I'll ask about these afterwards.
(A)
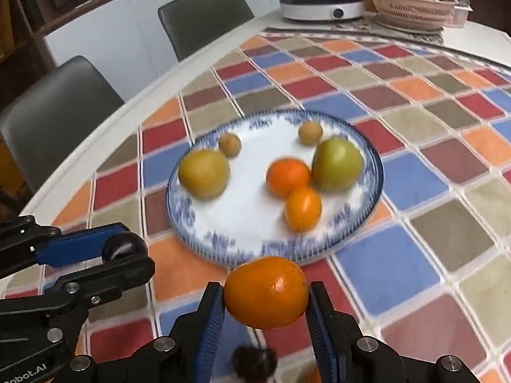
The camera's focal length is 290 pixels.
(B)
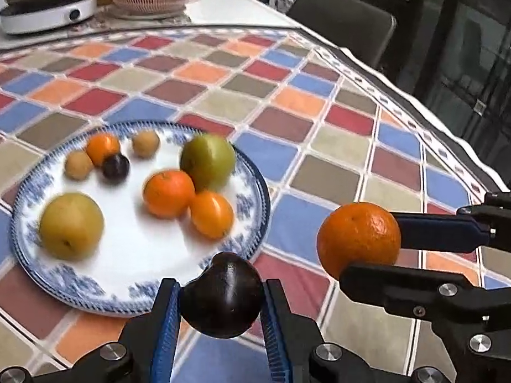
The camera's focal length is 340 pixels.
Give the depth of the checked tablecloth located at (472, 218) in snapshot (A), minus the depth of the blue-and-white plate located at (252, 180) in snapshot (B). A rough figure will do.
-8 cm
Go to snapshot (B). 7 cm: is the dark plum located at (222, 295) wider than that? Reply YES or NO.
NO
